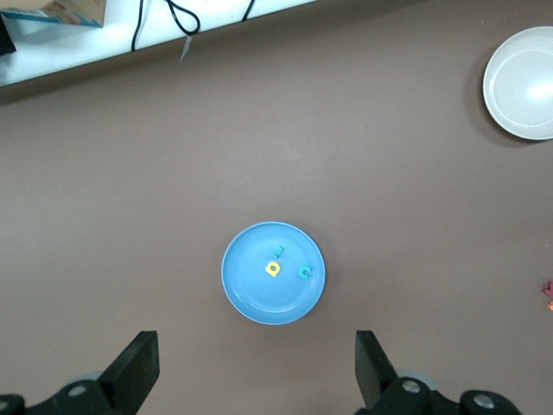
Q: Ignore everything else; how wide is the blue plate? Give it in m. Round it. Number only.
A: 0.20
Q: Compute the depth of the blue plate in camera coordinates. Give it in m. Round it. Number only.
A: 0.65
